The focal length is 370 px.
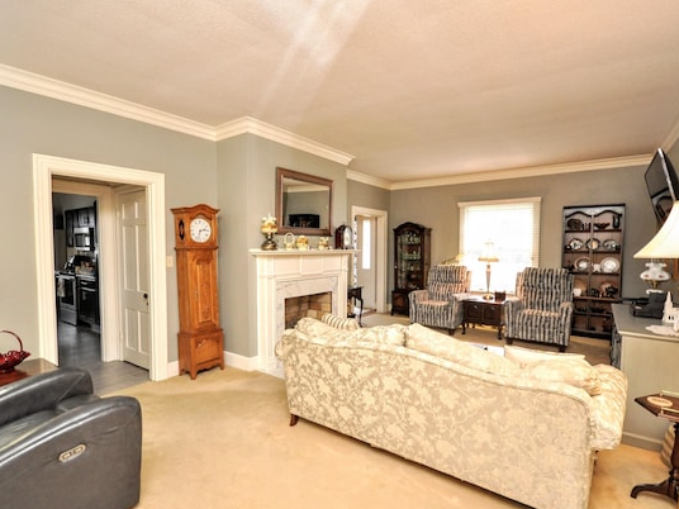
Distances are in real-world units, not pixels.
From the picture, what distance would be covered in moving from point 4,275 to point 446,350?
321 cm

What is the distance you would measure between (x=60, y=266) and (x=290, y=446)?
6.64 metres

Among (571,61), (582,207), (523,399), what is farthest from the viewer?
(582,207)

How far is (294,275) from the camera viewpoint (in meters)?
4.36

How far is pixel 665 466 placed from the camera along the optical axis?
93.1 inches

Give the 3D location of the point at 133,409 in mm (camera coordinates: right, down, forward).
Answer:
(-1038, 783, 1871)

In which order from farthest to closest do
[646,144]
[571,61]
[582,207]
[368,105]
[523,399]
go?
[582,207], [646,144], [368,105], [571,61], [523,399]

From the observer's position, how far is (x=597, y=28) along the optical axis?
221 centimetres

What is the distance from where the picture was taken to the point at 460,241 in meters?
6.74

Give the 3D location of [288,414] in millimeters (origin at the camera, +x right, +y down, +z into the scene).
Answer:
(-417, 1301, 3015)

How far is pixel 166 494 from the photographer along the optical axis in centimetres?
207

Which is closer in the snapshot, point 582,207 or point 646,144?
point 646,144

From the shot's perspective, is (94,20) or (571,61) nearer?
(94,20)

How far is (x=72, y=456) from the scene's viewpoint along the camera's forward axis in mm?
1655

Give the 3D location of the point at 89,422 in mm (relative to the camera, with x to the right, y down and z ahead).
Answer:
(-1143, 767, 1693)

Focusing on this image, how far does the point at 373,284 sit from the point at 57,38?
6.04 m

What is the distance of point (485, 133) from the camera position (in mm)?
4235

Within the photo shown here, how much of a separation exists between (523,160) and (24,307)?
6.05 metres

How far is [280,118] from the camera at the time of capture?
377 centimetres

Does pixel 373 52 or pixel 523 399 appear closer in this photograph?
pixel 523 399

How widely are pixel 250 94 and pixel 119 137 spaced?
1310 millimetres

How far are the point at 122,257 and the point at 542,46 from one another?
4.43 metres

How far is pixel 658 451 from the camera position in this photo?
2.54 meters
